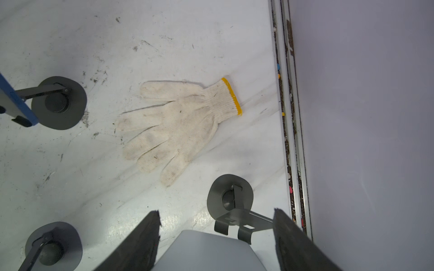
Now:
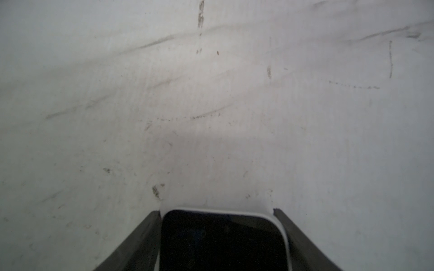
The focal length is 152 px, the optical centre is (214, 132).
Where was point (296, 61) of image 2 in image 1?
out of view
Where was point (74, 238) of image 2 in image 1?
[92, 40]
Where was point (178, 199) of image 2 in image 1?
[126, 21]
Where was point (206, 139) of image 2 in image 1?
out of view
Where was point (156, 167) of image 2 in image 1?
[115, 11]
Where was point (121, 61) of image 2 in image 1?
out of view
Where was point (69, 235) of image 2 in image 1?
[90, 39]
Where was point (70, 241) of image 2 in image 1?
[91, 41]
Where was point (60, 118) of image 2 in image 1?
[69, 0]
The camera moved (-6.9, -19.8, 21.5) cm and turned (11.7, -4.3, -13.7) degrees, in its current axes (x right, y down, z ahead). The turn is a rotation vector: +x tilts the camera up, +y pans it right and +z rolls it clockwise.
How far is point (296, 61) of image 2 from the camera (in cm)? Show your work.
Same point in image 1: out of view, so can't triangulate
Depth ≈ 13.0 cm
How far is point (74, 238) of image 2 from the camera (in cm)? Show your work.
Same point in image 1: (92, 40)
Lens distortion: small, but non-square pixels can throw off triangulation
Depth ≈ 9.5 cm
